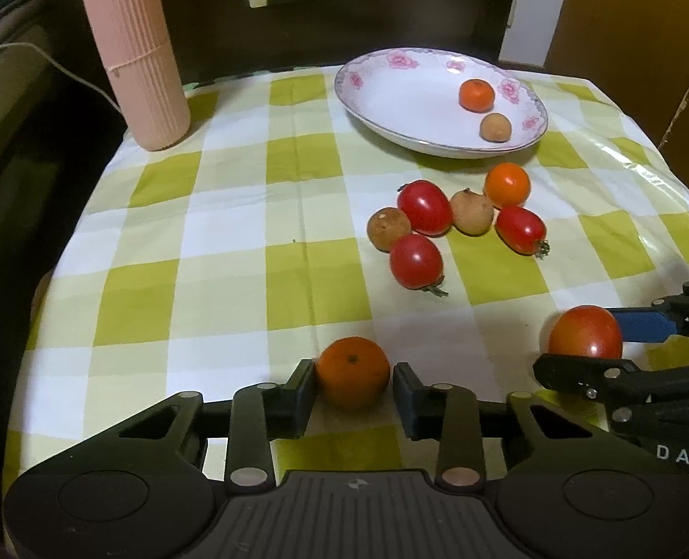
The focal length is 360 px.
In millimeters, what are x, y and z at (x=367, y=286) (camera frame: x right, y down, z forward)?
(13, 4, 201)

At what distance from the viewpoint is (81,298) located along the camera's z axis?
0.636 feet

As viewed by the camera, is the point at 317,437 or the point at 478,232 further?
the point at 478,232

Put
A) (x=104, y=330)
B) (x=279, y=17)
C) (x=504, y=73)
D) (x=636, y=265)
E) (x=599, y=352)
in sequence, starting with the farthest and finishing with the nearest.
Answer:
(x=279, y=17) > (x=504, y=73) > (x=636, y=265) > (x=104, y=330) > (x=599, y=352)

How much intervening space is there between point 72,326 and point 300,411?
0.177m

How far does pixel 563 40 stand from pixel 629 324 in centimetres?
96.5

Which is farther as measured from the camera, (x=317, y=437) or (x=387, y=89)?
(x=387, y=89)

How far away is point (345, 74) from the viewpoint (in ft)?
0.923

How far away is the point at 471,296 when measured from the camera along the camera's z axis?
0.198 meters

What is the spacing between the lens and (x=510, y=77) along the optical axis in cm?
28.7

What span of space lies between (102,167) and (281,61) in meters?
0.235

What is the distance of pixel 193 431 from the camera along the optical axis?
82mm

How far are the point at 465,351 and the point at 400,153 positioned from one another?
0.163m

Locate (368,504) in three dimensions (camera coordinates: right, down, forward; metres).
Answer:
(0.004, 0.039, 0.054)

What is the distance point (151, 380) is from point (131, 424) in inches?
4.08

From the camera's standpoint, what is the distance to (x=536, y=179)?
0.826ft

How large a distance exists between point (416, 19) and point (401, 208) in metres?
0.303

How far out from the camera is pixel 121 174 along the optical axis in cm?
26.4

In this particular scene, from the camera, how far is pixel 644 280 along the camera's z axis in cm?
19.7

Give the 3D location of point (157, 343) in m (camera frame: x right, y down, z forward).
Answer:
(-0.104, 0.035, 0.179)

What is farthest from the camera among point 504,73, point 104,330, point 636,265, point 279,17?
point 279,17

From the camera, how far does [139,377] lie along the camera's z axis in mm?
167

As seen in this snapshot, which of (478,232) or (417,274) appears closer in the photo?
(417,274)
